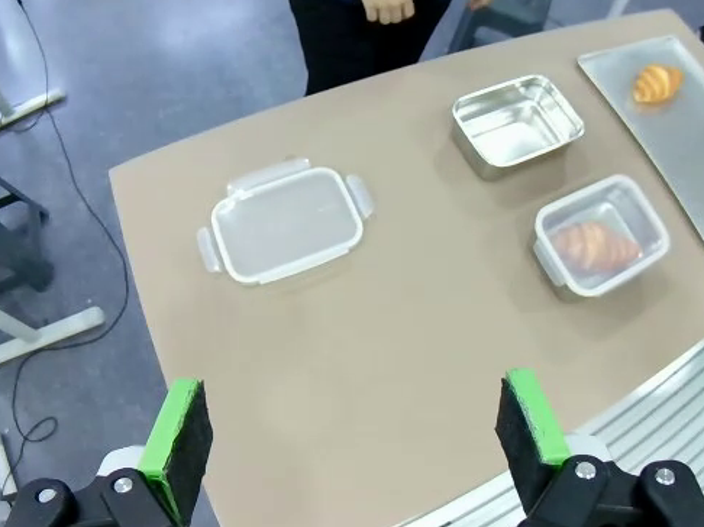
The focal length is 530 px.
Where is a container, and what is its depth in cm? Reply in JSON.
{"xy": [520, 119], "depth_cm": 79.0}
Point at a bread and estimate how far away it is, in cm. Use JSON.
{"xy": [655, 86], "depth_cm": 79.8}
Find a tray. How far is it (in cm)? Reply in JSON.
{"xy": [694, 136], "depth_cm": 80.5}
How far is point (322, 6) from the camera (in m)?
0.869
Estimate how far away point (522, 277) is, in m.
0.679
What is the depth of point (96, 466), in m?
1.342
